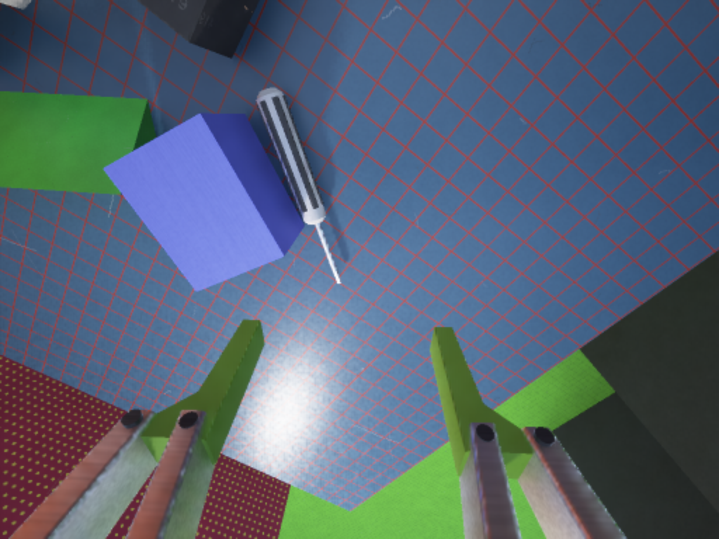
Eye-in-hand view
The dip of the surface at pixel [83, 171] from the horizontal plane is 41°.
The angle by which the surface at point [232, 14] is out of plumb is 0°.
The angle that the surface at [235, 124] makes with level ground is 90°.
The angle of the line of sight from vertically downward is 27°.
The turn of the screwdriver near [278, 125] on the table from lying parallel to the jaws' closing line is 72°.
